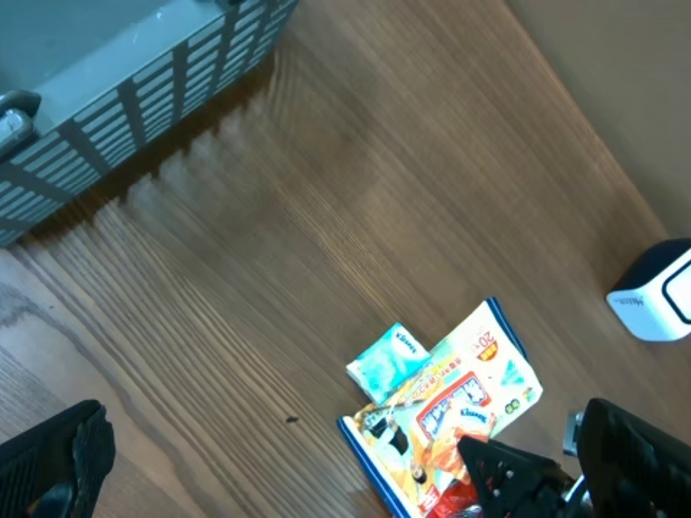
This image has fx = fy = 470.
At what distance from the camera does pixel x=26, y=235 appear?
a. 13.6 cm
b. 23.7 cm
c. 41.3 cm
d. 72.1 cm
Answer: c.
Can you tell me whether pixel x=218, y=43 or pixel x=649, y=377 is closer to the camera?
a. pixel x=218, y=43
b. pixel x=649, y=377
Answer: a.
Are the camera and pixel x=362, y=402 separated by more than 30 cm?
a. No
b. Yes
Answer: b.
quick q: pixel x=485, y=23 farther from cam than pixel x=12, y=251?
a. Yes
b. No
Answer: a.
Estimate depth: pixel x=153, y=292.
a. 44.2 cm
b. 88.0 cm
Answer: a.
